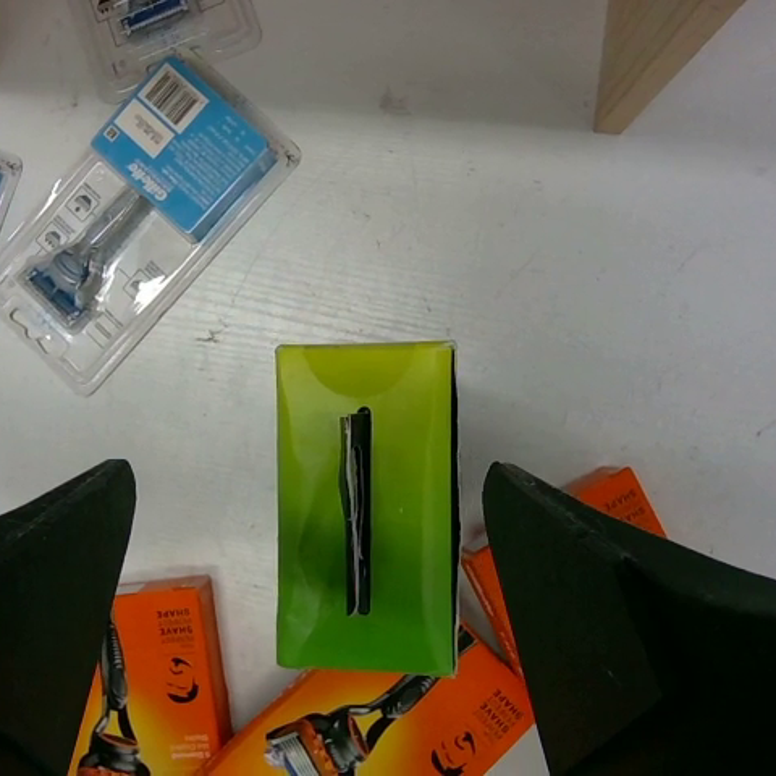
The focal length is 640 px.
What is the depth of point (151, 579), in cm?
38.1
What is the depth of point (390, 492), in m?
0.181
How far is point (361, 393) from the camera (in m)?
0.183
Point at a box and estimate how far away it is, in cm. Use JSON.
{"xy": [367, 451], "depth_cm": 18.1}
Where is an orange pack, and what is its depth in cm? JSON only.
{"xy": [156, 718], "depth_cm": 35.4}
